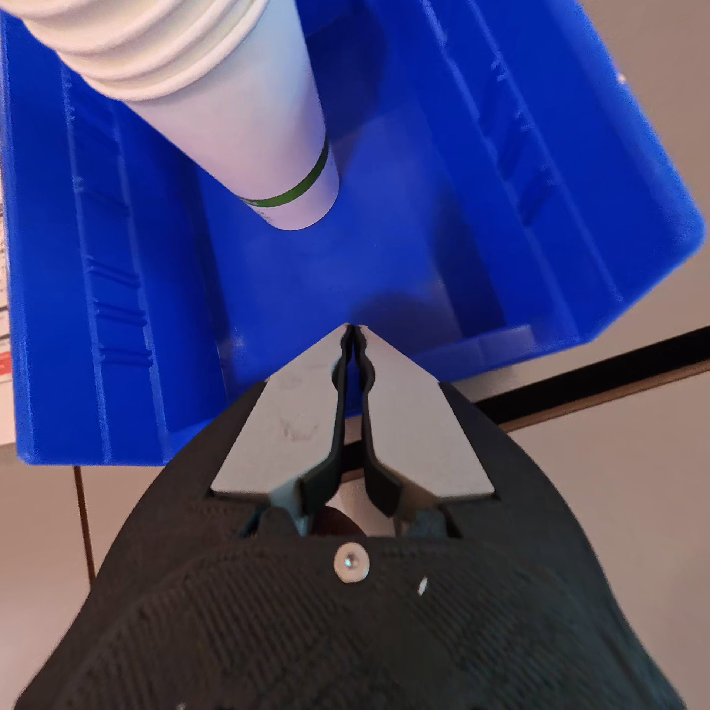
Judging by eye, the blue plastic bin at (x=499, y=192) is 14 centimeters from the camera.
The distance between the lens and the spot at (x=161, y=379) is 16 centimeters.
The estimated depth of the spot at (x=709, y=602) from the camera is 14 centimeters.
Out of the spot at (x=492, y=424) and the spot at (x=176, y=405), closest to the camera is the spot at (x=492, y=424).
Measured from the camera, the spot at (x=188, y=48) is 9 centimeters away.
Judging by eye, the spot at (x=235, y=107) is 11 centimeters from the camera.
A string stretched from the spot at (x=188, y=48) to the blue plastic bin at (x=499, y=192) would measure 13 centimeters.
